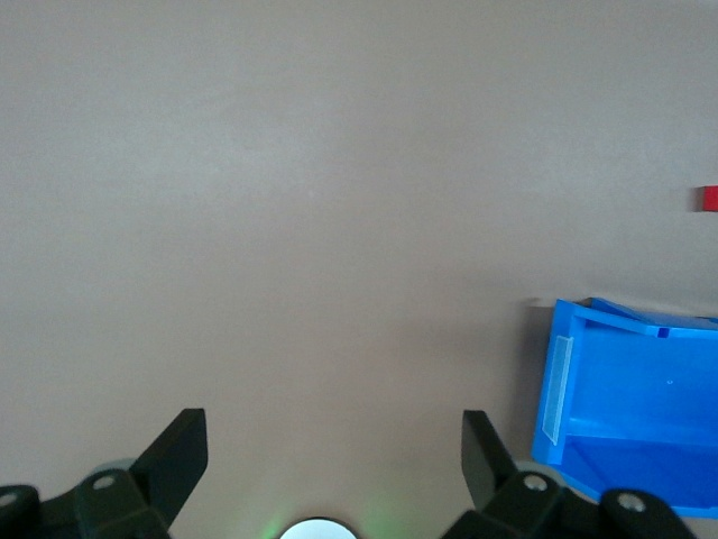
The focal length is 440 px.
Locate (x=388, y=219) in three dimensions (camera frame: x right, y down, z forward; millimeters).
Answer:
(38, -79, 630)

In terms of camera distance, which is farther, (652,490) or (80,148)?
(80,148)

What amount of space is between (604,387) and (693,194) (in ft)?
1.000

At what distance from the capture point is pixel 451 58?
600 mm

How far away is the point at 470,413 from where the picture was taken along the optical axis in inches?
5.68

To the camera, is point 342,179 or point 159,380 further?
point 159,380

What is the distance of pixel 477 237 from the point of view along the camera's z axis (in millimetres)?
628

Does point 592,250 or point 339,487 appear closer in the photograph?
point 592,250

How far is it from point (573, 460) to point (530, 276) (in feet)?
0.862

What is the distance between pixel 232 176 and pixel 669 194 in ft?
2.046

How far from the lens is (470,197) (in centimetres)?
62.2

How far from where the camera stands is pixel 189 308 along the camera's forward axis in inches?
25.70

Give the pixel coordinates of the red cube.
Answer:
(707, 199)

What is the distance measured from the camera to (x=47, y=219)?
0.642 m

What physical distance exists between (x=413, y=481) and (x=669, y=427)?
0.397 m

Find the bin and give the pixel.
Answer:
(595,325)

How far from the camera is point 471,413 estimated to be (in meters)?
0.146

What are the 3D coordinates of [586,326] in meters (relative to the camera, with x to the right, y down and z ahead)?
(0.328, 0.076, 0.634)

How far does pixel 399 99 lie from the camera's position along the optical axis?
608mm
